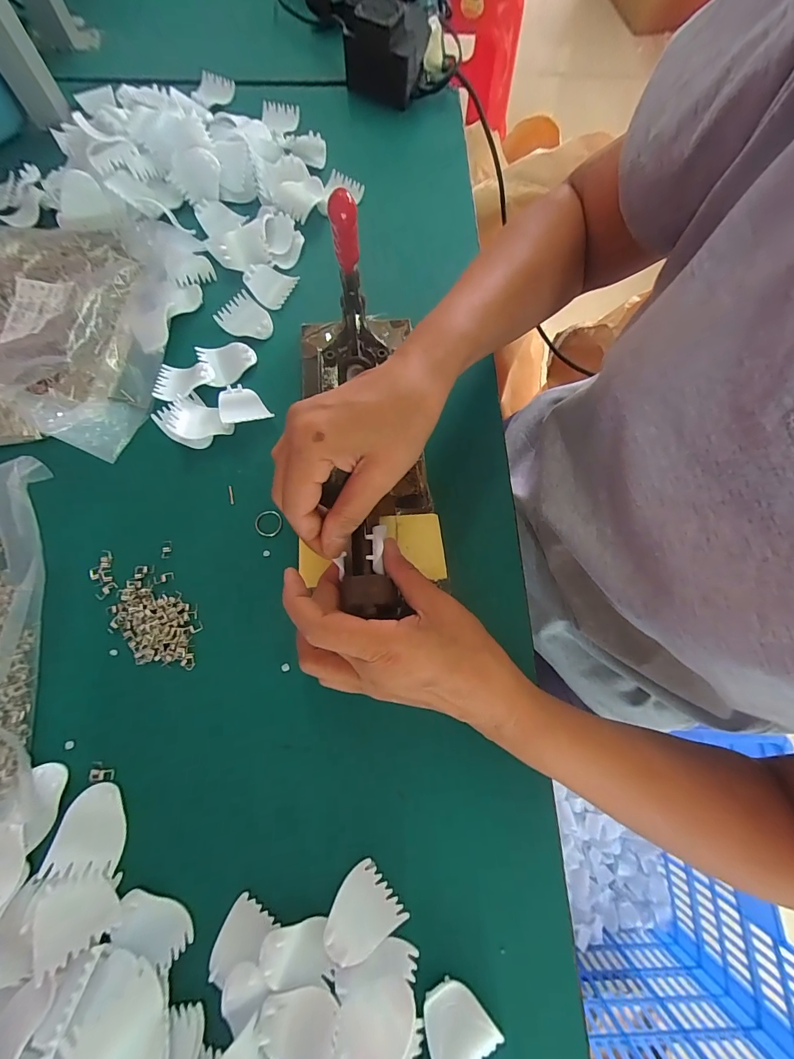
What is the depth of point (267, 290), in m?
0.359
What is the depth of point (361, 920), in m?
0.232
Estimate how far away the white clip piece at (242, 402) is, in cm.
32.8
